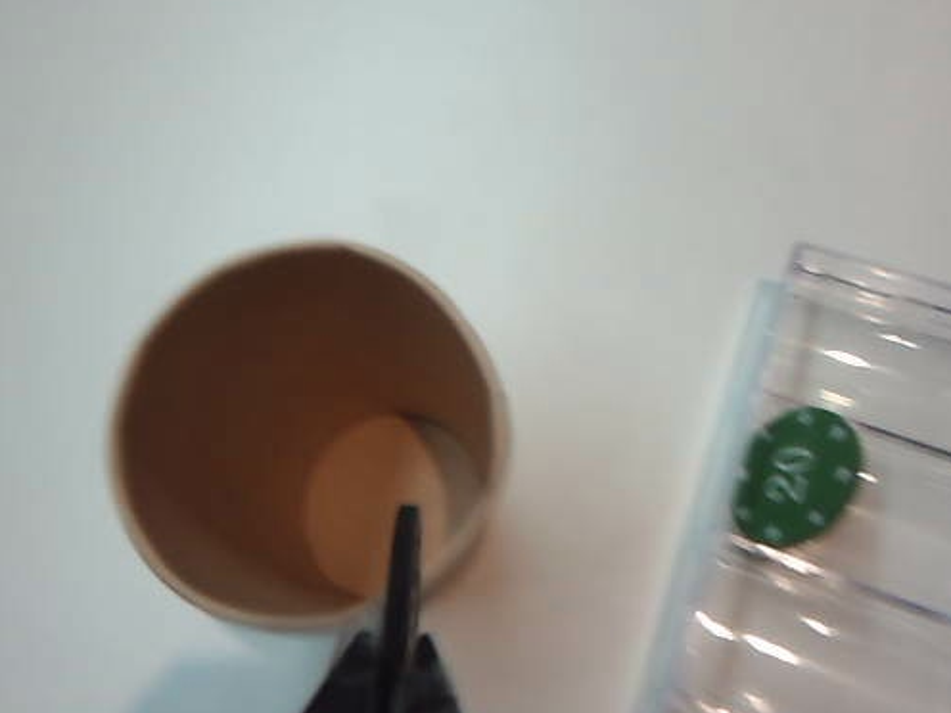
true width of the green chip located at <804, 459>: 2.9 cm
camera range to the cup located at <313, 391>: 21.3 cm
